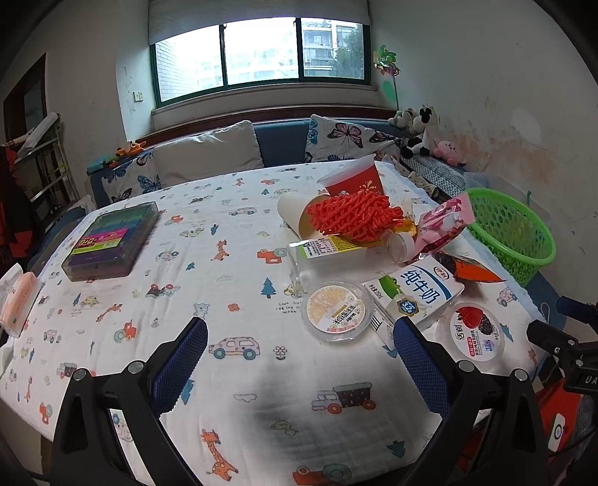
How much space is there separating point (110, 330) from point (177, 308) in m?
0.114

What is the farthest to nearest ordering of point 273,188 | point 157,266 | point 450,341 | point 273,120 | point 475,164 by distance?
1. point 273,120
2. point 475,164
3. point 273,188
4. point 157,266
5. point 450,341

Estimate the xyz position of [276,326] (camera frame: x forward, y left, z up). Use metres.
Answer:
(0.238, 0.024, -0.077)

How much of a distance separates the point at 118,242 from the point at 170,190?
31.4 centimetres

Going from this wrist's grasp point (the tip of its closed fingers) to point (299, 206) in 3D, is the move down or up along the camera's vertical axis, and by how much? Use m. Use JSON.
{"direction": "up", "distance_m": 0.103}

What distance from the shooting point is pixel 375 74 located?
1.593 m

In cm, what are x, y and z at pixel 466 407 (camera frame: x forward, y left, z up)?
(4.3, -5.0, -4.6)

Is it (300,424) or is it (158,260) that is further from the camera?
(158,260)

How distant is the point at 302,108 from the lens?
1405mm

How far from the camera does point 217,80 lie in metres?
1.541

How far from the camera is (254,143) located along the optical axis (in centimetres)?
116.1

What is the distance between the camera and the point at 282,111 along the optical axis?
1400mm

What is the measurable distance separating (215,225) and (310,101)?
1.827 m

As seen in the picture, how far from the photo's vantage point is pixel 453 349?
6.95 inches

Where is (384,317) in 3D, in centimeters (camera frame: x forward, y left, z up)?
(19.9, -8.0, -5.9)

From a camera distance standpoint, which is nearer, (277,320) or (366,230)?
(366,230)

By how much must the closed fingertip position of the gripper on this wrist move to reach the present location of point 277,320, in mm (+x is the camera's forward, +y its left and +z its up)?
(114, 23, -37)

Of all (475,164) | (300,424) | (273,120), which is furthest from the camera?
(273,120)

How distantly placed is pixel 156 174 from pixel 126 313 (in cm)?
112.5

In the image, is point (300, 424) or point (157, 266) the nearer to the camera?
point (300, 424)

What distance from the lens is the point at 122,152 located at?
107.1cm

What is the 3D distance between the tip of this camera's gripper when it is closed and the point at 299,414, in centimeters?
10.8

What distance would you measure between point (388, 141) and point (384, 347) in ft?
4.452

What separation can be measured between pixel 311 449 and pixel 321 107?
1774 millimetres

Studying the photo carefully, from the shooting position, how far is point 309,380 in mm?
190

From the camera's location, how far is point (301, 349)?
0.216 meters

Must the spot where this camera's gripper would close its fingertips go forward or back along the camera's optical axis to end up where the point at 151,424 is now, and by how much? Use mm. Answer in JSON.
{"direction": "back", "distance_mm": 92}
